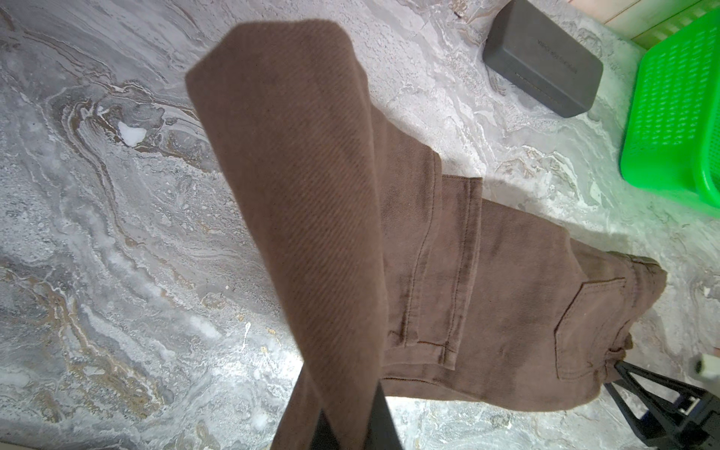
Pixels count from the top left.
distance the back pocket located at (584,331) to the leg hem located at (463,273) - 181 millimeters
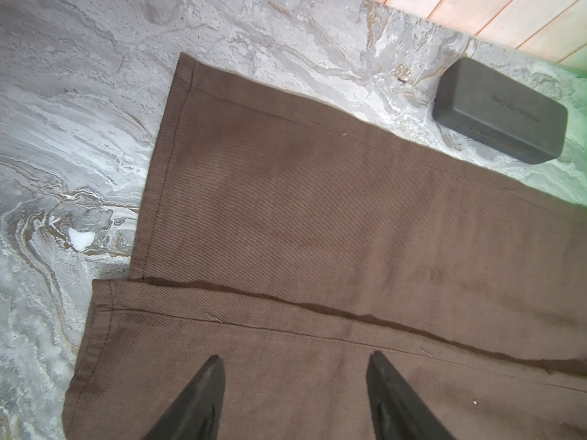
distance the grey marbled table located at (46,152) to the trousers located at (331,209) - 269 millimeters
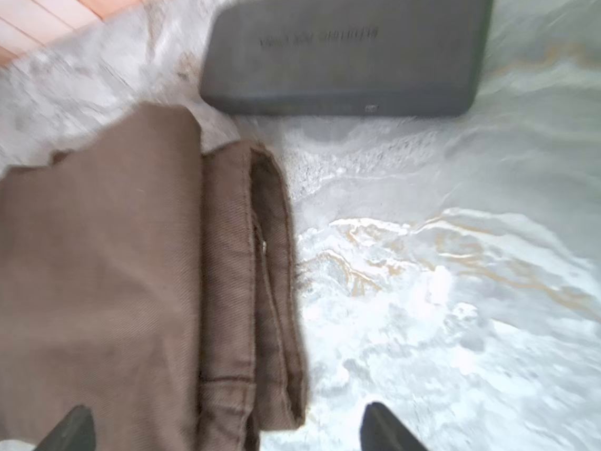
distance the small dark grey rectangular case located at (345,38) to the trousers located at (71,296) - 229 millimeters
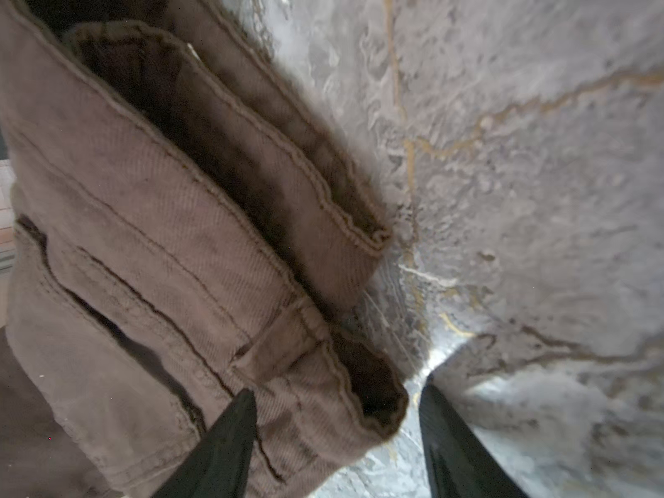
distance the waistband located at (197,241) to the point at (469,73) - 86 millimeters
